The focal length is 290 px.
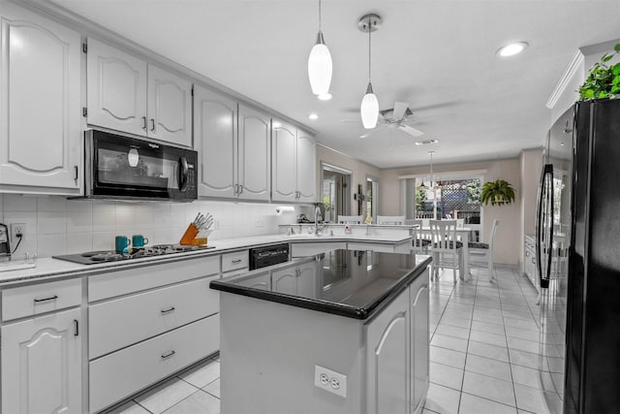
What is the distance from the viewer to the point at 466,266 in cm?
483

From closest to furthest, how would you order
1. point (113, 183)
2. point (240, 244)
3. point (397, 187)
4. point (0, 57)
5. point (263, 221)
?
point (0, 57) < point (113, 183) < point (240, 244) < point (263, 221) < point (397, 187)

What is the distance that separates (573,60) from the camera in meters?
2.33

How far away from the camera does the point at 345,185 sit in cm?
632

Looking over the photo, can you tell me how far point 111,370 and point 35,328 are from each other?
49cm

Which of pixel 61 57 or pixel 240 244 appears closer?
pixel 61 57

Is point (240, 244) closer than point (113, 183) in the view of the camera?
No

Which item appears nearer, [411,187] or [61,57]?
[61,57]

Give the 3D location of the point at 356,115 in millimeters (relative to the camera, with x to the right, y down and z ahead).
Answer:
(586, -1136, 3676)

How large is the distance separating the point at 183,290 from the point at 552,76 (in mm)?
3556

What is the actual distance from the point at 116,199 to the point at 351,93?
229 cm

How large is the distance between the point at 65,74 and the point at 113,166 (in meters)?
0.60

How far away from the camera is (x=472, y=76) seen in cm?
263

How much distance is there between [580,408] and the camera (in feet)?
4.40

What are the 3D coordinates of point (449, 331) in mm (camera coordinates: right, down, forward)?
(1377, 1229, 2918)

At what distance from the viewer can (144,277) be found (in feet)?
6.20

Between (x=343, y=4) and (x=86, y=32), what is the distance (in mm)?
1664

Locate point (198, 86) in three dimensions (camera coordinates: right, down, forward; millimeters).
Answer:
(-1006, -1080, 2648)

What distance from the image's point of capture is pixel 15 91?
5.30 ft

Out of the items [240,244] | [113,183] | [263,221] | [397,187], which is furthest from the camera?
[397,187]

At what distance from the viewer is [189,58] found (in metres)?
2.33

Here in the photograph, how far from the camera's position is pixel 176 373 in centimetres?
211

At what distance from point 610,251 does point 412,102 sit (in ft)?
7.81
